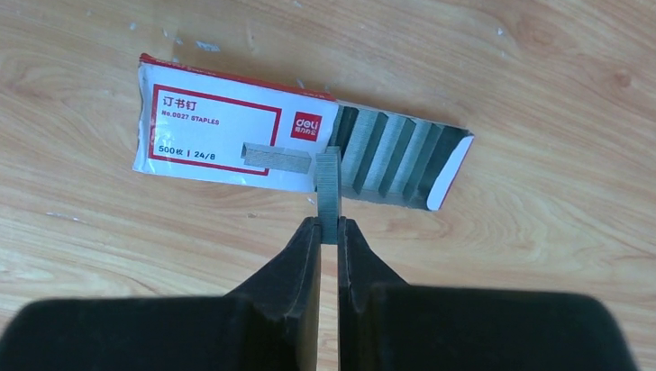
In this picture, how far from the camera is the white-and-red staple box at (229, 134)?
Answer: 14.0 centimetres.
Depth estimate for the spot at (305, 278), please.
Answer: 8.8 centimetres.
Who is nearer to the camera, the spot at (558, 243) or the spot at (511, 132)?
Answer: The spot at (511, 132).
camera to the spot at (206, 224) distance pls
Answer: 18.1 centimetres.
Report the depth value at the spot at (551, 117).
Answer: 17.3 centimetres.
Can you tell how far the spot at (516, 203) is from the camera?
Answer: 19.3 centimetres.
How far is the spot at (429, 187) from me, looking through this camera?
Answer: 16.9 centimetres.
